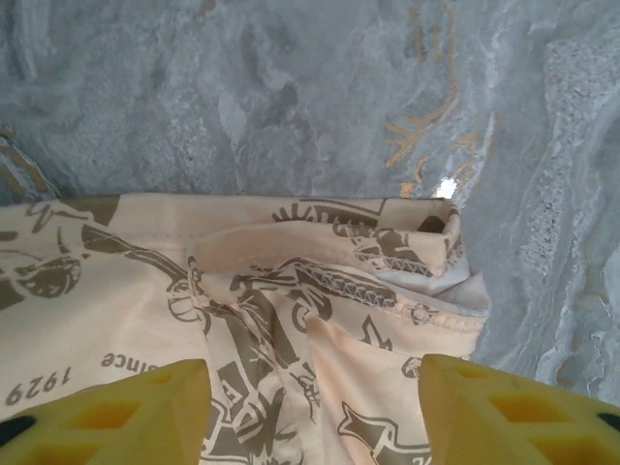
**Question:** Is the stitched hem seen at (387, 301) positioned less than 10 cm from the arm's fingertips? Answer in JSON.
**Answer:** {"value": true}

